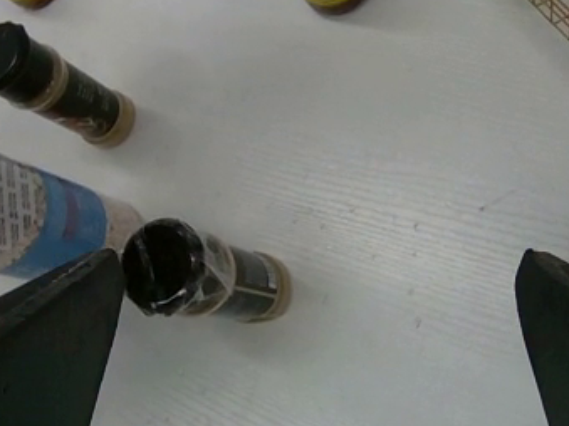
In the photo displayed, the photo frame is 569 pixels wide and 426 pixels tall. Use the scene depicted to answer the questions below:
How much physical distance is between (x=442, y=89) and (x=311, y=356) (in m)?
0.16

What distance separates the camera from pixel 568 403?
117 mm

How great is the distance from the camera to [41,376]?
112mm

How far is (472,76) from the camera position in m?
0.36

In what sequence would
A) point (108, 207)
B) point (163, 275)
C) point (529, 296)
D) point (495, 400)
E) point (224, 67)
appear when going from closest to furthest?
point (529, 296) → point (163, 275) → point (495, 400) → point (108, 207) → point (224, 67)

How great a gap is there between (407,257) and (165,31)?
0.747ft

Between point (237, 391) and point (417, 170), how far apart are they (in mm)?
155

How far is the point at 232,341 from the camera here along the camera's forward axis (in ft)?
1.24

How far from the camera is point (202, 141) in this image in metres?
0.41

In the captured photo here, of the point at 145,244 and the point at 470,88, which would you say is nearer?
the point at 145,244

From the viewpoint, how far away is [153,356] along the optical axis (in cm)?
39.3

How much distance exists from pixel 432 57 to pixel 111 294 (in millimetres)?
273

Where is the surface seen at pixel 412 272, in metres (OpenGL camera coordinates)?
(0.067, -0.031, -0.346)

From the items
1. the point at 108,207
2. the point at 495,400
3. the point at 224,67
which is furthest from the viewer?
the point at 224,67

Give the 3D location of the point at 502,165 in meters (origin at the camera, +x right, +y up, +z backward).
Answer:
(0.114, 0.025, -0.340)

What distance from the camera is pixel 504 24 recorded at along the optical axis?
0.35 meters

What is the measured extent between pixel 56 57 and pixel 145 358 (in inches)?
7.07

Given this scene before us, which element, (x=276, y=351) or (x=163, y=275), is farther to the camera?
(x=276, y=351)

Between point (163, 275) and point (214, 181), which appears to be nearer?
point (163, 275)

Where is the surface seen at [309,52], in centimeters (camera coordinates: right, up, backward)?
(1.5, 9.8, -39.8)

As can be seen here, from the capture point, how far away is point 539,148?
33.4 centimetres

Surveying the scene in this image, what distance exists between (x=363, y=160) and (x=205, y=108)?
0.367ft

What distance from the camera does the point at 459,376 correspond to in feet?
1.07
